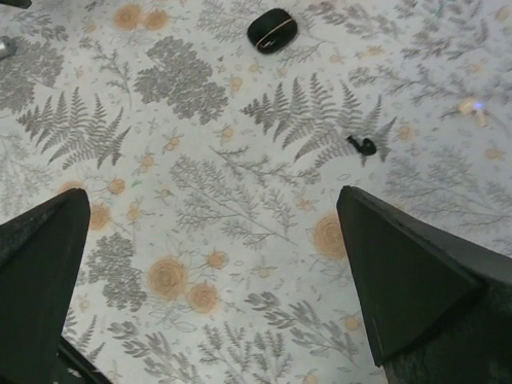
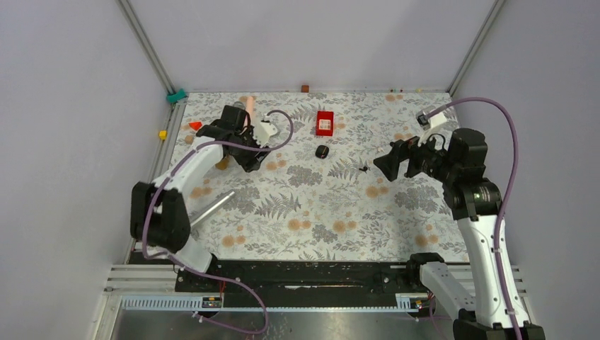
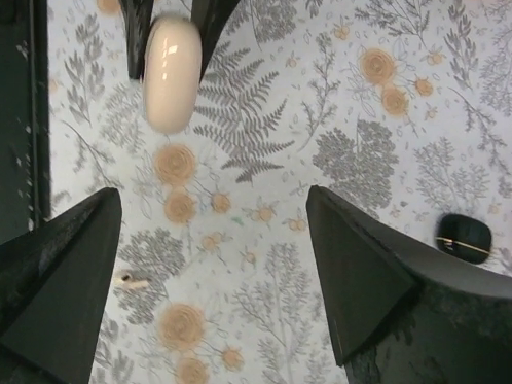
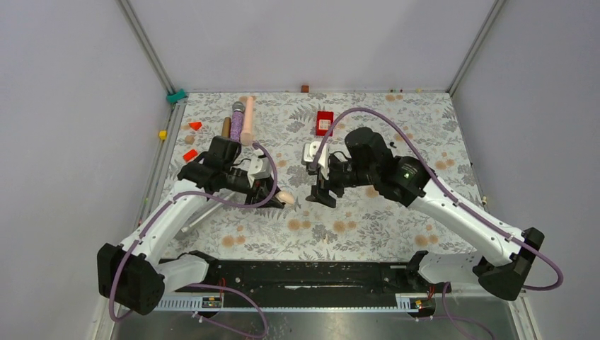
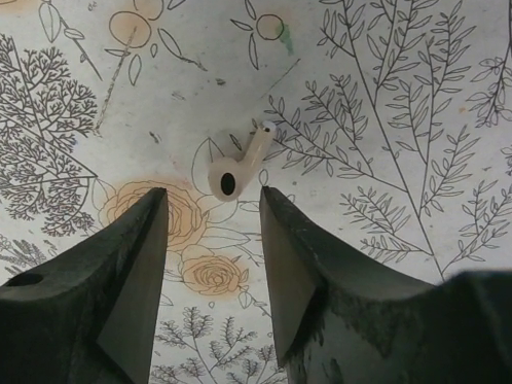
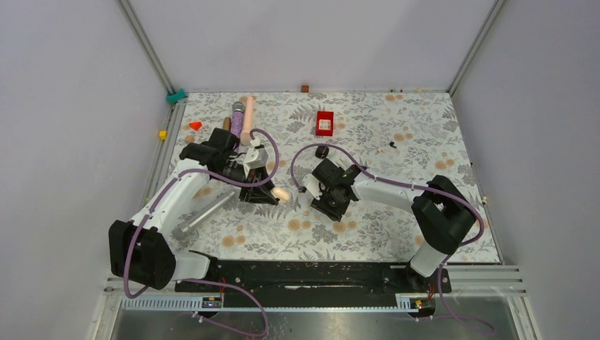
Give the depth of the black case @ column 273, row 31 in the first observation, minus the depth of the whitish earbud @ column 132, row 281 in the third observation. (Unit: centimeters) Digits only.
8.3
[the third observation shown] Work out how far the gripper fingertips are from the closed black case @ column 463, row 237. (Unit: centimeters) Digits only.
37.1
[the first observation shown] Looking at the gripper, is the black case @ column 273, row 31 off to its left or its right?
right
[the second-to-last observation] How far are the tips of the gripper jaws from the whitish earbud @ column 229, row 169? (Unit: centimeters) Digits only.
1.6
